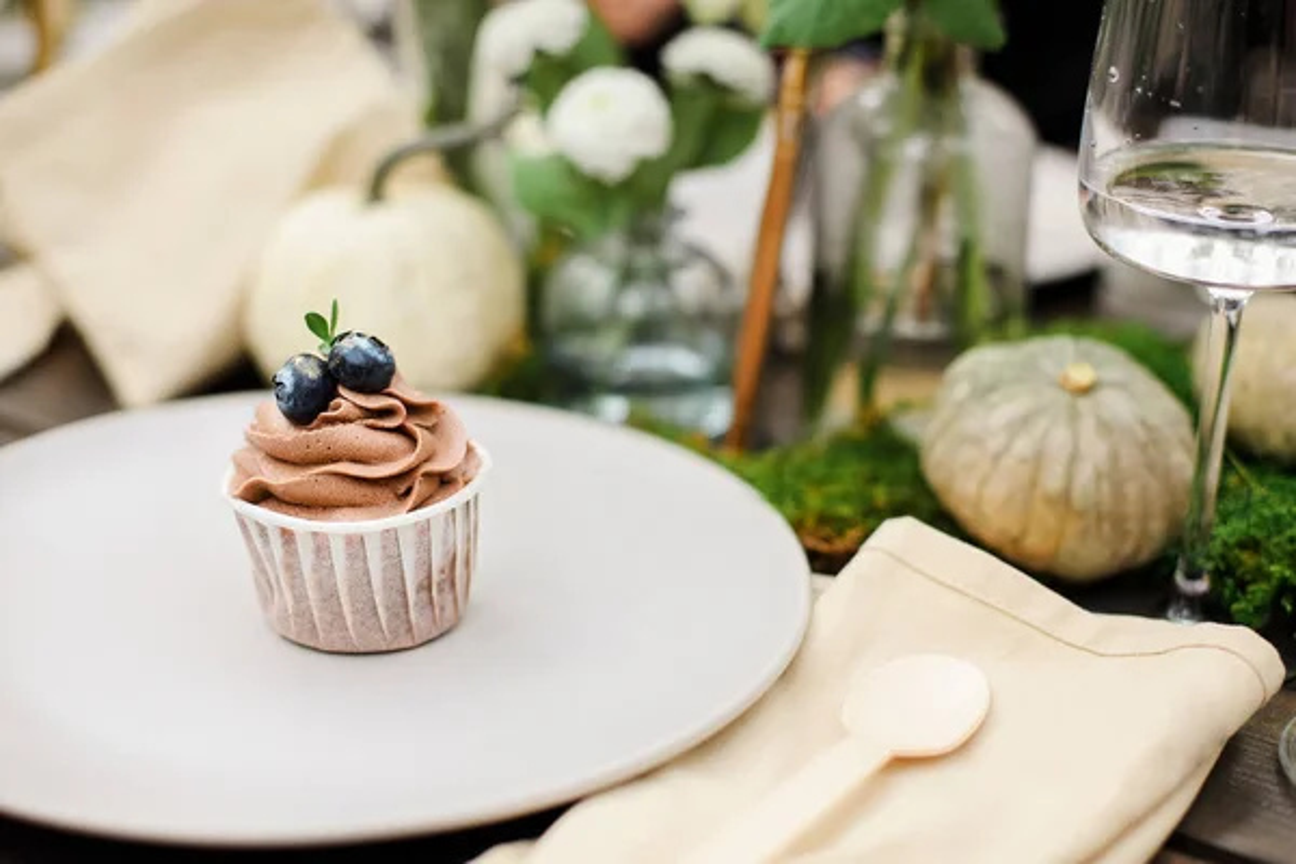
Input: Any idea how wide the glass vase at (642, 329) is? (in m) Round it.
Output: about 0.08 m
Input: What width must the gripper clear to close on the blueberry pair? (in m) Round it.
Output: about 0.03 m
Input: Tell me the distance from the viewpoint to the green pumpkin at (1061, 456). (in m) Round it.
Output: about 0.71 m
